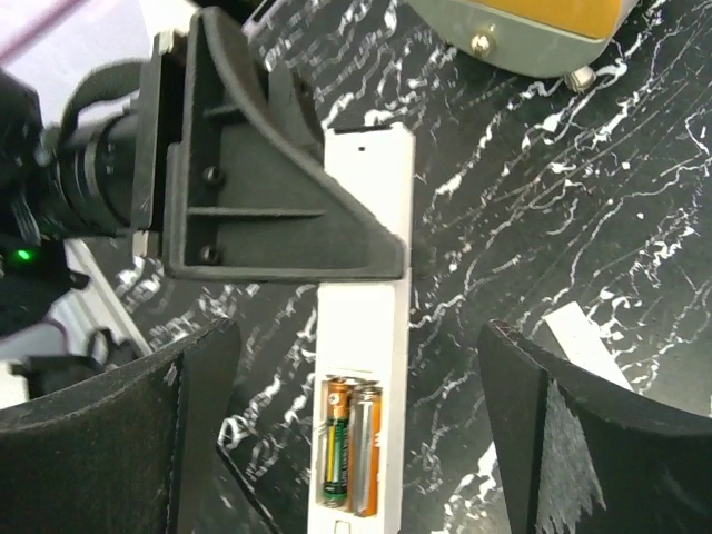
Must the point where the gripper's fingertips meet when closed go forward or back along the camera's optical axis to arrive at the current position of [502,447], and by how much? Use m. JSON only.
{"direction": "back", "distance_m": 0.030}

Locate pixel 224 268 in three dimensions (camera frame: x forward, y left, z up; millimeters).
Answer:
(173, 46, -1)

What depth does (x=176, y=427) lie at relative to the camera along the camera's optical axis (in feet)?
0.35

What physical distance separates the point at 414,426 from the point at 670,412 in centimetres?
35.7

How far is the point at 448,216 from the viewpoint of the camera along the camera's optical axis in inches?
18.09

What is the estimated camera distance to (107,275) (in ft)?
2.07

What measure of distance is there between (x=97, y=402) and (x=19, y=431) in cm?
2.0

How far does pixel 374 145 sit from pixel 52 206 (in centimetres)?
15.5

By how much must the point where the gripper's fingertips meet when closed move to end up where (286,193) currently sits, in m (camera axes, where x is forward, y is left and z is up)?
(0.027, 0.025, 0.046)

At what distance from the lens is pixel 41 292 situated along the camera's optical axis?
0.25 metres

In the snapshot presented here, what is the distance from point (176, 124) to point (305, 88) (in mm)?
69

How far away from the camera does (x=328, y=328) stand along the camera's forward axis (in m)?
0.17

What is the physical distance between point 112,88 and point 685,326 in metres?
0.40

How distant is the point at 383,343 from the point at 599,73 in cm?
40.9

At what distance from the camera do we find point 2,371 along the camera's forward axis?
39.9cm

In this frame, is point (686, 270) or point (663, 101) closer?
point (686, 270)

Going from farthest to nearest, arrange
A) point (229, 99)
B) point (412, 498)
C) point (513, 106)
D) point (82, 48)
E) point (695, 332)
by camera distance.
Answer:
point (82, 48), point (513, 106), point (412, 498), point (695, 332), point (229, 99)

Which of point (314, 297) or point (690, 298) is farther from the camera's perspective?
point (314, 297)

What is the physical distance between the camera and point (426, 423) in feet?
1.34

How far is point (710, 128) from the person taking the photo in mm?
386

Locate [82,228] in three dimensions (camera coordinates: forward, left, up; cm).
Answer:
(23.1, 12.8, 1.8)

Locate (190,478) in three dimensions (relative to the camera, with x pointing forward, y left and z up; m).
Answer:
(0.113, 0.038, -0.049)

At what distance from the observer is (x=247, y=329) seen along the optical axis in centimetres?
51.5

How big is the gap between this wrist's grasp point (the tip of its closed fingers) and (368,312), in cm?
2.1

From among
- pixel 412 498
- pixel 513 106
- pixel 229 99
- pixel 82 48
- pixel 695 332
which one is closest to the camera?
pixel 229 99

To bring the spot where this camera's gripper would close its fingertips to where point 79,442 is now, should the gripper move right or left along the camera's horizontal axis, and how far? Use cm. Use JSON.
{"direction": "left", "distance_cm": 4.0}

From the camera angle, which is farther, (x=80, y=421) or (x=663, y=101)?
(x=663, y=101)
